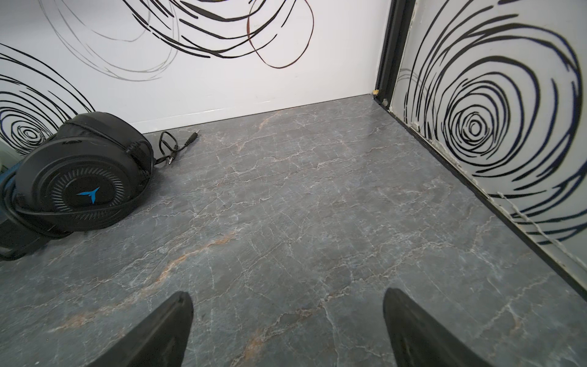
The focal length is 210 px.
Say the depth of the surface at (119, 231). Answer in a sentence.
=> The surface at (119, 231) appears at a camera distance of 25.0 cm.
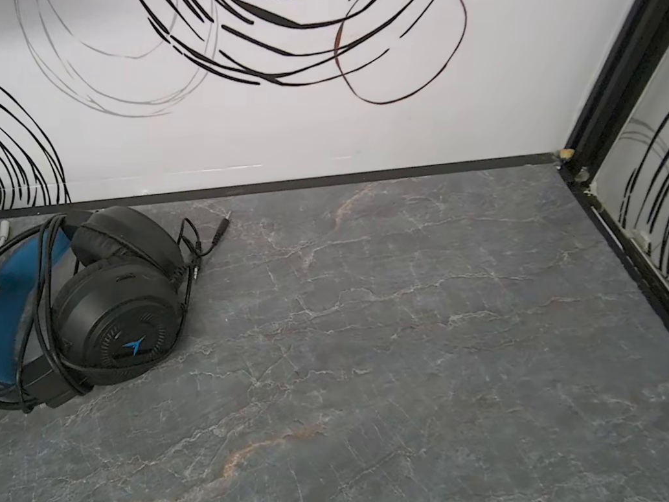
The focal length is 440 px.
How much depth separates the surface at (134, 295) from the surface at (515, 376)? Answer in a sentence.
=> The additional distance from the camera to the surface at (515, 376), beyond the surface at (134, 295), is 7.8 cm.
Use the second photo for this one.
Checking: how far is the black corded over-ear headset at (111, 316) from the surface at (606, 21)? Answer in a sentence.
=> As the crow flies, the black corded over-ear headset at (111, 316) to the surface at (606, 21) is 50.9 cm.
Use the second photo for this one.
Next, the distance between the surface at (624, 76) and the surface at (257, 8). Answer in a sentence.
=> Going straight from the surface at (624, 76) to the surface at (257, 8) covers 35.3 cm.
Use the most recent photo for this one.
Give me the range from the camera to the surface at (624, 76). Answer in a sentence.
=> The distance from the camera to the surface at (624, 76) is 50.1 cm.
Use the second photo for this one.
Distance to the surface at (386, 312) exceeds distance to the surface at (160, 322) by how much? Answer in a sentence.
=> With the surface at (160, 322) set to zero depth, the surface at (386, 312) sits at 9.0 cm.
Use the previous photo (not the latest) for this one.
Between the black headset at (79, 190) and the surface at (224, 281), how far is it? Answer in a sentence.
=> The direct distance between the surface at (224, 281) and the black headset at (79, 190) works out to 17.6 cm.
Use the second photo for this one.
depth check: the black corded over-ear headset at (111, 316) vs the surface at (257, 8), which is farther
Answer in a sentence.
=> Comparing the black corded over-ear headset at (111, 316) with the surface at (257, 8), the object at greater depth is the surface at (257, 8).
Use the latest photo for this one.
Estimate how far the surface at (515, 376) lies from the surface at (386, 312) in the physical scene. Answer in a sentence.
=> The real-world distance between the surface at (386, 312) and the surface at (515, 376) is approximately 10.4 cm.
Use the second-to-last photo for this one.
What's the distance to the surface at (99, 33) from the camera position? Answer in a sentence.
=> The surface at (99, 33) lies at roughly 35.1 cm from the camera.
